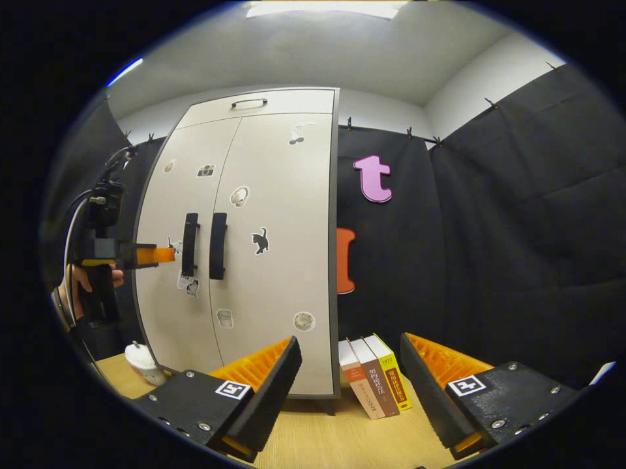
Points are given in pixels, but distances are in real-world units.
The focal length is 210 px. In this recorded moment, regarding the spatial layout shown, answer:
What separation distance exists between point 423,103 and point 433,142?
1443 millimetres

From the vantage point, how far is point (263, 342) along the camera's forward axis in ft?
1.258

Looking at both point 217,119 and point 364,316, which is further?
point 364,316

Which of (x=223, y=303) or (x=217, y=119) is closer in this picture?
(x=223, y=303)

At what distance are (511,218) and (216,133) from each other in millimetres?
1072

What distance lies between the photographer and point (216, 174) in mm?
450

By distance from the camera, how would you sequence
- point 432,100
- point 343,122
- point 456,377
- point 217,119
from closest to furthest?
point 456,377
point 217,119
point 343,122
point 432,100

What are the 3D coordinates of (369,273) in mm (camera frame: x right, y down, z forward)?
(254, 201, 908)

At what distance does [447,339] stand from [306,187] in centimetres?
101.8

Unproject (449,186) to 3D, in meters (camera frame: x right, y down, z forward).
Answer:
(0.718, -0.302, 0.915)

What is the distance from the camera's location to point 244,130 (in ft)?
1.575

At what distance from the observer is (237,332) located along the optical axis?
386 mm

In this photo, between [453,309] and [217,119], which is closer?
[217,119]

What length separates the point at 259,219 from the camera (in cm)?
42.8

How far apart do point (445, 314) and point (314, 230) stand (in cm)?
88.3

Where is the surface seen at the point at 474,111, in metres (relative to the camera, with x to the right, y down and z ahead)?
(1.284, -1.230, 1.053)

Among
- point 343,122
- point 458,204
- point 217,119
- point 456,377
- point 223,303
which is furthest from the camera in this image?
point 343,122

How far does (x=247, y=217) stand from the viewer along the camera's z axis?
428 mm

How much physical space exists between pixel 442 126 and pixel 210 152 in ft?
6.807

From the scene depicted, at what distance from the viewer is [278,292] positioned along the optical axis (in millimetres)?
402

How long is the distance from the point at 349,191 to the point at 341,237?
25.7 centimetres

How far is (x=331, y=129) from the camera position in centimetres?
48.1

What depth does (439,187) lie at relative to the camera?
99.5 centimetres
